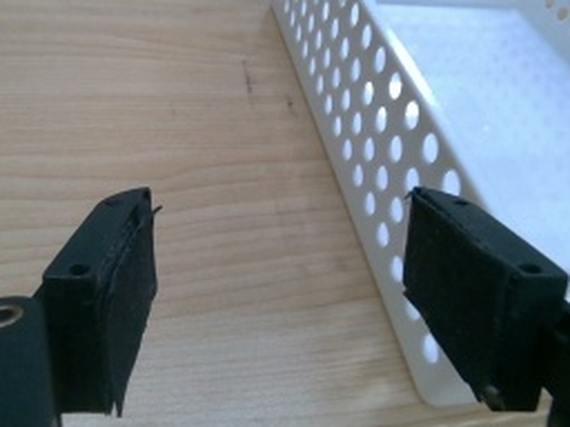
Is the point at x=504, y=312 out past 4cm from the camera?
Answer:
Yes
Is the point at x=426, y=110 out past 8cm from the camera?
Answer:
Yes
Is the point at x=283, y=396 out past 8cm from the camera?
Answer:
Yes
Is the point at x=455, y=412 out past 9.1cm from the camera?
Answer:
Yes
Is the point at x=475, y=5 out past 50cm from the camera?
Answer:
No
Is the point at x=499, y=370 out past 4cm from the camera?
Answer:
Yes
